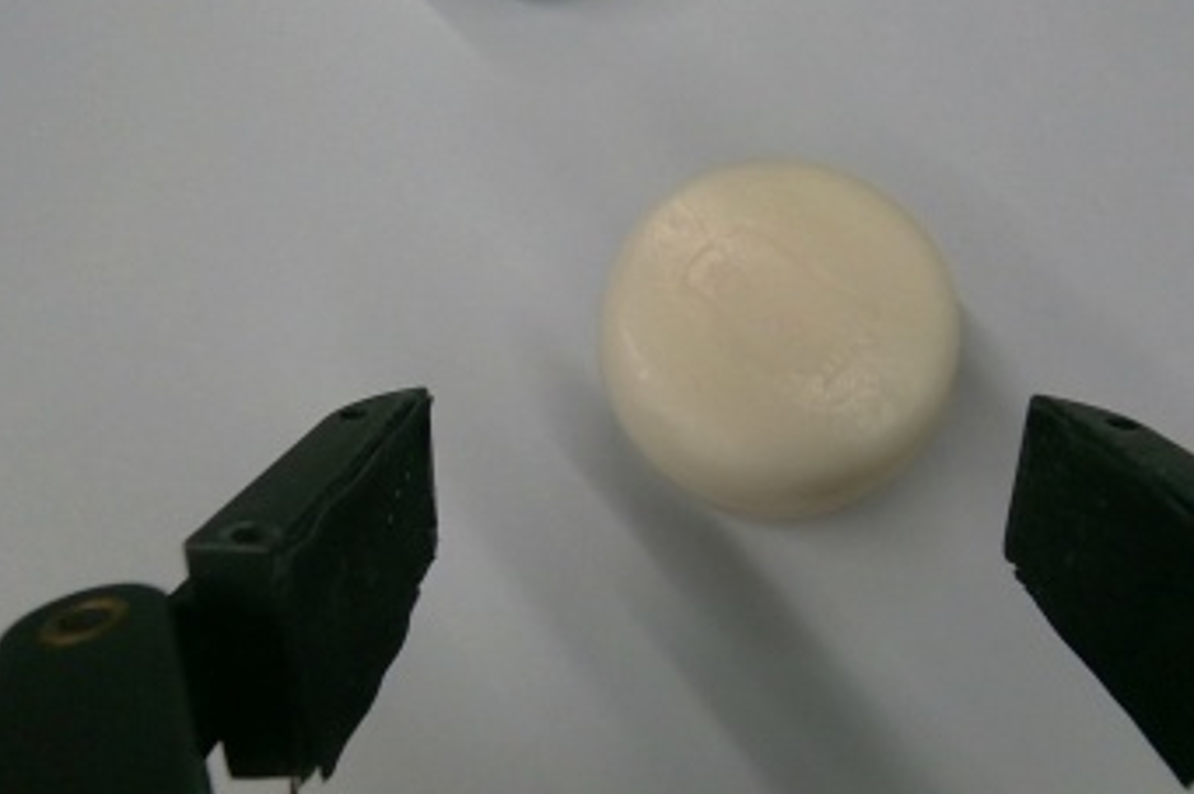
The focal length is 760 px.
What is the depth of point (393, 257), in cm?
17.3
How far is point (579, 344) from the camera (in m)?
0.165
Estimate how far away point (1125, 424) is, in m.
0.085
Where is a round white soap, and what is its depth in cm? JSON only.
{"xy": [786, 320], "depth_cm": 13.1}
